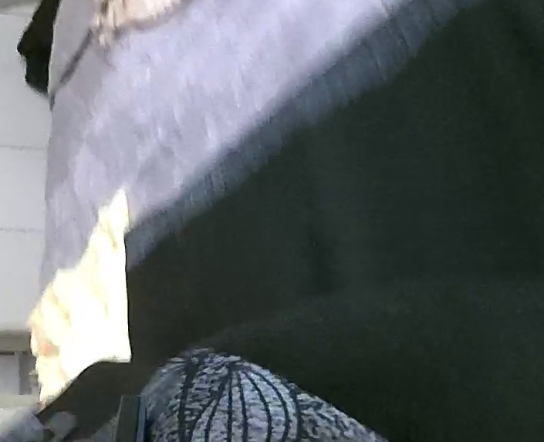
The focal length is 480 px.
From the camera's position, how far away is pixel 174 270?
399mm

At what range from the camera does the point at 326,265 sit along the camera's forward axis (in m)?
0.259

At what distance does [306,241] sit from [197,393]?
0.183 m

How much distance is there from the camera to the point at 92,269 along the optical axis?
63.1 cm

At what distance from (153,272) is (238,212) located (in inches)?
5.58

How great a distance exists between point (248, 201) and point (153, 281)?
161 mm

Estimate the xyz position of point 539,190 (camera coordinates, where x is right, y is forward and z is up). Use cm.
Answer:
(10.9, 16.9, 1.6)

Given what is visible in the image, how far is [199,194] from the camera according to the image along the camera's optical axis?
1.279 feet

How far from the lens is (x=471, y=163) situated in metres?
0.198

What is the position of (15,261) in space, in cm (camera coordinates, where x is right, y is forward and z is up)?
(-96.8, 160.1, -13.6)

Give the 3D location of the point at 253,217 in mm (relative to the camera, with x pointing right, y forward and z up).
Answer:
(-12, 317, 2)

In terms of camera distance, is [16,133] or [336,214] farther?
[16,133]

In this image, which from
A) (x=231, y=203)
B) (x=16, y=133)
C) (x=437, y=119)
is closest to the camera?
(x=437, y=119)

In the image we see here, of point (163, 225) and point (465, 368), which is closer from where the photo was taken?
point (465, 368)

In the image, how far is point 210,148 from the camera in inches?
15.80

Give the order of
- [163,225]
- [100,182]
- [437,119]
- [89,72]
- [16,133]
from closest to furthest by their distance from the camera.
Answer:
1. [437,119]
2. [163,225]
3. [100,182]
4. [89,72]
5. [16,133]

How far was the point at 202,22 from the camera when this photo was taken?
1.406 feet

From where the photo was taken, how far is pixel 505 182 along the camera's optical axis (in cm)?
18.3

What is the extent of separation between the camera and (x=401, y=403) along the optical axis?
21.0 cm

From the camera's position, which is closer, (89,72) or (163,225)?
(163,225)

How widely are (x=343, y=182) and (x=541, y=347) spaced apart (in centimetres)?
13.6

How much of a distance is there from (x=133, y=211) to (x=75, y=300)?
237 millimetres

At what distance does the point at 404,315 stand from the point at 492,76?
4.64 inches
